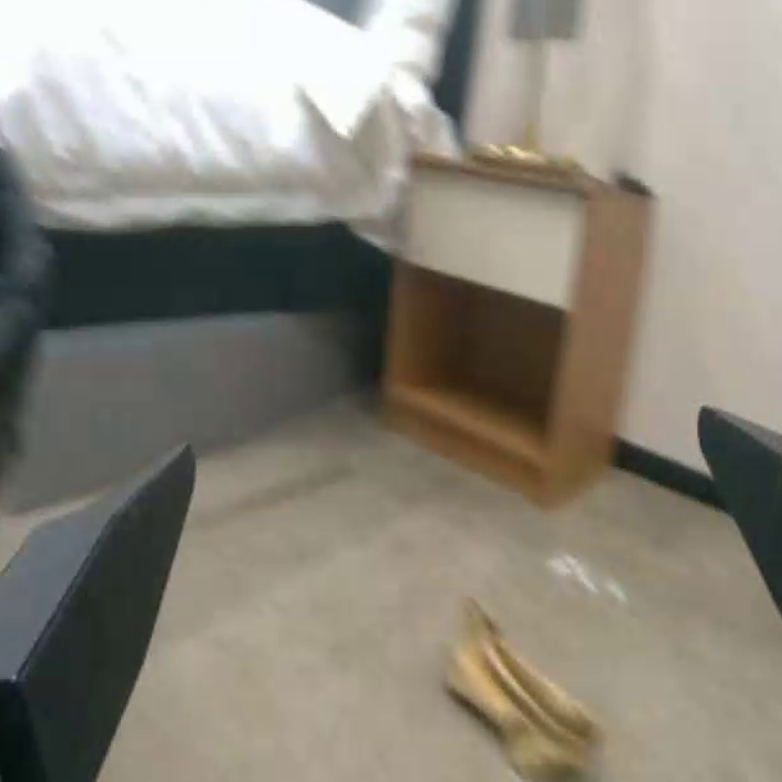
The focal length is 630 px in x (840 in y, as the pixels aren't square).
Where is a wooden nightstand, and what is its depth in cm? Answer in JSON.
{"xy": [521, 263], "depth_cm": 112.2}
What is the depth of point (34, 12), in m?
0.744
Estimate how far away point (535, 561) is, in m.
0.978
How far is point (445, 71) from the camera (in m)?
1.488
